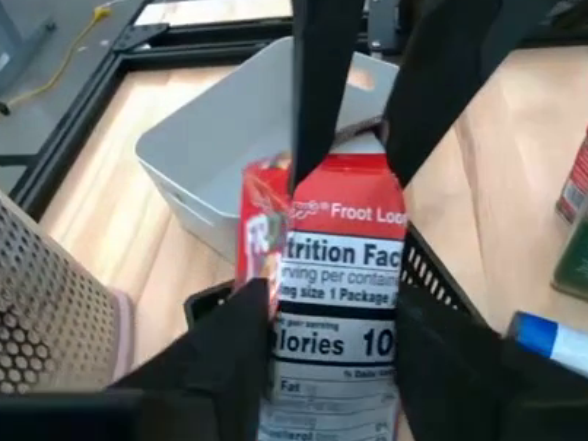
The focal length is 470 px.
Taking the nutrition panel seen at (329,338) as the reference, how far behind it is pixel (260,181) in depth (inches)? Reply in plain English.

Relative to the camera, pixel (260,181) is deeper than the nutrition panel seen at (329,338) by 1.7 inches.

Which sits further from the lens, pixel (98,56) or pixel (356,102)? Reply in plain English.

For pixel (356,102) versus pixel (98,56), the deeper object is pixel (98,56).

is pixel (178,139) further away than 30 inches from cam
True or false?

False.

